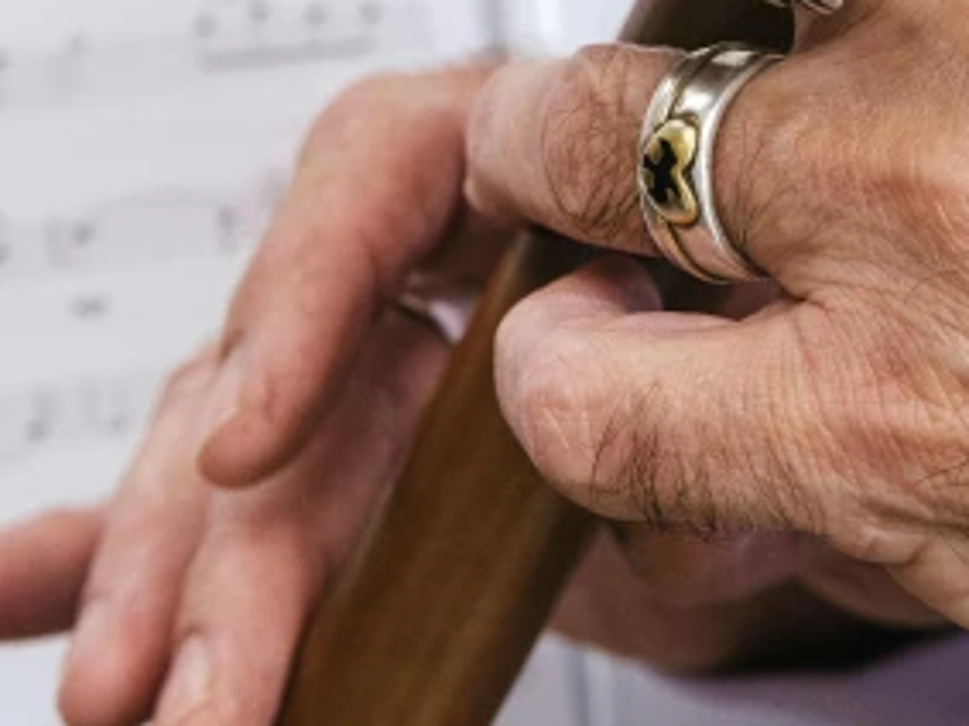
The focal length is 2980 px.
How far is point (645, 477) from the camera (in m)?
0.307
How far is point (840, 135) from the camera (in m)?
0.296
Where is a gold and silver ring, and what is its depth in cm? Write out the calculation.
Pixel: (693, 162)
Edge pixels: (689, 272), (700, 49)
Apparent span = sqrt((700 - 689)^2 + (272 - 49)^2) = 223 px
Real span ≈ 2.3 cm
Distance from the camera = focal length * real span / apparent span = 2980 * 2.3 / 223 = 30.7 cm
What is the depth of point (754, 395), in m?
0.301
